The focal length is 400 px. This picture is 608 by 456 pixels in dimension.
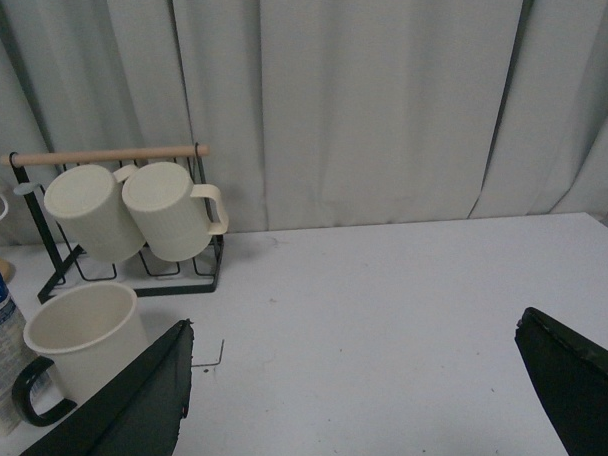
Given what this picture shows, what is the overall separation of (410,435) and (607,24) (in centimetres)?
55.3

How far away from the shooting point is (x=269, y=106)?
1.719ft

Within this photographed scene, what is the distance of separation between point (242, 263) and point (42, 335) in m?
0.272

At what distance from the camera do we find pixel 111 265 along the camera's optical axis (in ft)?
1.859

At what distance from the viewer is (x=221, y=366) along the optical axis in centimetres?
41.7

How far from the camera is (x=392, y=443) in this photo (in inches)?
13.38

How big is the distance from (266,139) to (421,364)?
1.139 feet

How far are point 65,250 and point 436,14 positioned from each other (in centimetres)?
61.3

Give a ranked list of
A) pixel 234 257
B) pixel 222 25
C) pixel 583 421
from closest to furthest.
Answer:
pixel 583 421 < pixel 222 25 < pixel 234 257

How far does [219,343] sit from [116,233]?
0.171m

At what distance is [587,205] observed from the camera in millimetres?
677

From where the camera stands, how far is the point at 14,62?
0.493 m

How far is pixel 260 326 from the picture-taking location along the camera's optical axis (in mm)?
468

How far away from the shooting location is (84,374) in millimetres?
341

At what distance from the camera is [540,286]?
52.4 cm

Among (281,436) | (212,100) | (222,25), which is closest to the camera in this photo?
(281,436)

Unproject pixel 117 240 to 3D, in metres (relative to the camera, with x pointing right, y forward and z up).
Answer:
(-0.216, 0.460, -0.015)

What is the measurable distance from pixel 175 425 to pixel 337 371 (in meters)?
0.343

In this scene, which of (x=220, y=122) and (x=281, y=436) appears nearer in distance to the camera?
(x=281, y=436)

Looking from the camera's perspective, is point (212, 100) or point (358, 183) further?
point (358, 183)

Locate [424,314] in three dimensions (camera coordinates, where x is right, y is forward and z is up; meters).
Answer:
(0.147, 0.482, -0.105)

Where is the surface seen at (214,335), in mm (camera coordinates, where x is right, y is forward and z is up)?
(-103, 456, -124)

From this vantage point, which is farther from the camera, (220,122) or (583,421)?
(220,122)
